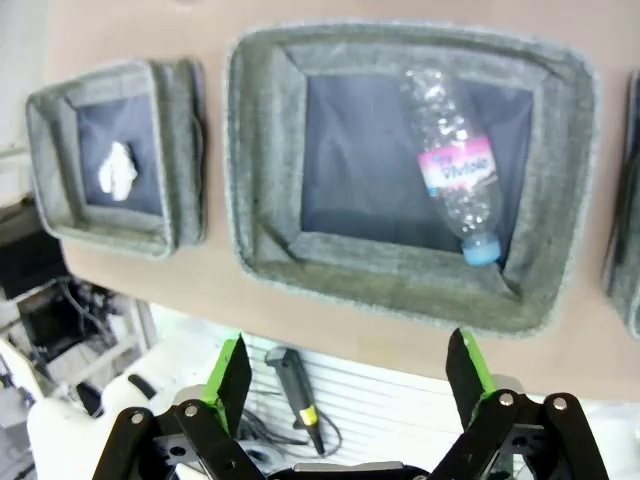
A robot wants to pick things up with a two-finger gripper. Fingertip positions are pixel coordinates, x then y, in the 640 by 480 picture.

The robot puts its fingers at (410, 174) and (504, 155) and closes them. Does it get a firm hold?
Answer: Yes

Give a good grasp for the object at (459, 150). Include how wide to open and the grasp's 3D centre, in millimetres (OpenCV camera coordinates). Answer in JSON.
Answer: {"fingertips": [[411, 174], [502, 151]], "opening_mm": 81, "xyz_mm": [115, -72, 284]}

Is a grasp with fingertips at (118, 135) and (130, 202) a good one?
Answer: Yes

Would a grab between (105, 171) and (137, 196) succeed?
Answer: Yes

